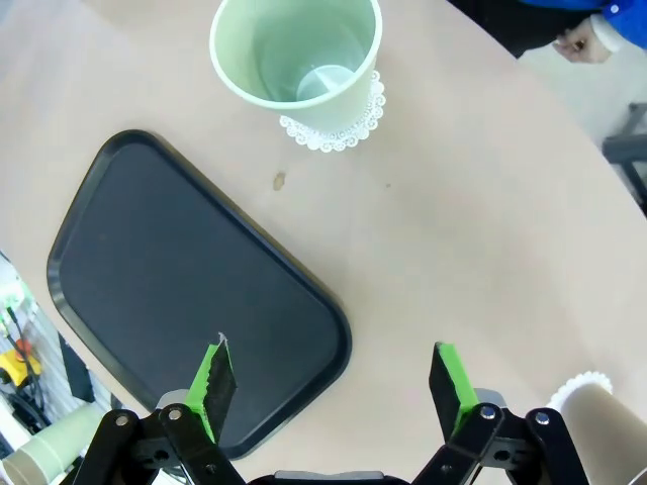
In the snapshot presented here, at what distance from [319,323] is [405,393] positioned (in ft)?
0.375

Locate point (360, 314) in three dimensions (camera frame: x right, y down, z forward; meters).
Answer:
(0.031, 0.055, 0.337)

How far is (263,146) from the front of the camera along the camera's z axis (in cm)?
32.1

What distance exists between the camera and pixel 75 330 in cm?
38.2

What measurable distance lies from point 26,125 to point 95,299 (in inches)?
10.46

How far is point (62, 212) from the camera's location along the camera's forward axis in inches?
14.44

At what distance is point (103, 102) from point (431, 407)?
0.486m

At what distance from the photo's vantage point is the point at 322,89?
11.97 inches

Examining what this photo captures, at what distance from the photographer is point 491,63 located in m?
0.279

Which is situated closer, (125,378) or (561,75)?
(125,378)

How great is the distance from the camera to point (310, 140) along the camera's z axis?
12.39 inches

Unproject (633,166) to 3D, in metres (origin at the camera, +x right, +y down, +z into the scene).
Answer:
(1.024, -0.298, 0.892)

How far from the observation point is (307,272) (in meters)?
0.336

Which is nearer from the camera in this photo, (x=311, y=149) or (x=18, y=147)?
(x=311, y=149)

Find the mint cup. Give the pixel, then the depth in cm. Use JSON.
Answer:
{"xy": [298, 61], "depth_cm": 27.3}

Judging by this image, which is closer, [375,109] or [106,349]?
[375,109]

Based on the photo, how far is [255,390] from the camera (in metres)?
0.361

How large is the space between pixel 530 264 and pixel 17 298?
0.855m
